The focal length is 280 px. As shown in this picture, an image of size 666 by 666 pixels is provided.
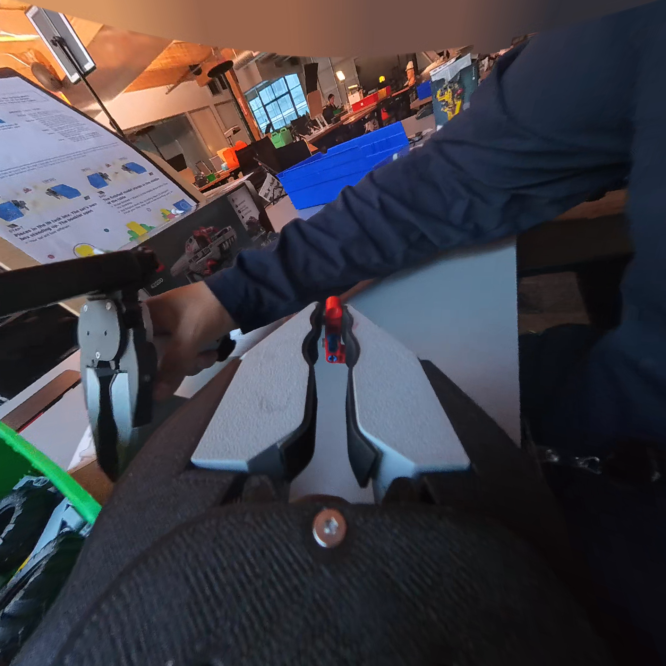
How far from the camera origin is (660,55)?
141 mm

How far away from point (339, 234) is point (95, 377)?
0.814ft

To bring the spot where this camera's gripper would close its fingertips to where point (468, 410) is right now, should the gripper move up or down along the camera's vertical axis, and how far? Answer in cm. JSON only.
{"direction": "down", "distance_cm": 3.6}

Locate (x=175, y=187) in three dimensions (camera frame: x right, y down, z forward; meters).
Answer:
(-0.310, -0.285, 0.549)

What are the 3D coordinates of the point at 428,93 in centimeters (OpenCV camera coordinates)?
(78.6, -197.0, 229.9)

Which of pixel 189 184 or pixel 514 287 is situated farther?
pixel 189 184

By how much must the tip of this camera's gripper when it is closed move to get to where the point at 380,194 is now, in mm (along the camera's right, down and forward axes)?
(47, -120, 119)

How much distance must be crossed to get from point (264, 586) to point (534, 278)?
5.373 feet

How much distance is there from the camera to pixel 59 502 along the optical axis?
0.791ft

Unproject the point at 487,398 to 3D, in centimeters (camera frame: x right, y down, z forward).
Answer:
(10.1, 4.3, 18.3)

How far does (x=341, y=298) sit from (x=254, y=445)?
0.291m

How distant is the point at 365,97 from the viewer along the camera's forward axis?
4.539 m

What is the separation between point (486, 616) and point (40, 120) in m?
0.773

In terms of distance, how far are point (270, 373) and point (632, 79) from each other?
0.265 m

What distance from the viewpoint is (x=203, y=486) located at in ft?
0.196

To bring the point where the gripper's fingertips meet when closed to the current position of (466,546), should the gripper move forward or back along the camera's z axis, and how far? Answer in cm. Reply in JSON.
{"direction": "back", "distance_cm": 10.5}

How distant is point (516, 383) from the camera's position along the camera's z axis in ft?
0.601

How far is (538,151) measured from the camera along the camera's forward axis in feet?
0.707

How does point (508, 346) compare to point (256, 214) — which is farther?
point (256, 214)

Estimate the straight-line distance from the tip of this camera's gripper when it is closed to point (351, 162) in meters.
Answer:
0.599

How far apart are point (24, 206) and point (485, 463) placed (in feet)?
1.947

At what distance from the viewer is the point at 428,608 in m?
0.041

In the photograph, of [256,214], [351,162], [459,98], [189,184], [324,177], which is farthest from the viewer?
[459,98]

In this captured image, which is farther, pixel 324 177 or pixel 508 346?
pixel 324 177

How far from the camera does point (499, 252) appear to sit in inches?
11.78

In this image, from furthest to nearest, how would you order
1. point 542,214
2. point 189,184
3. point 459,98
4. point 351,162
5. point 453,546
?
point 459,98
point 351,162
point 189,184
point 542,214
point 453,546

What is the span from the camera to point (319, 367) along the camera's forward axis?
0.265 m
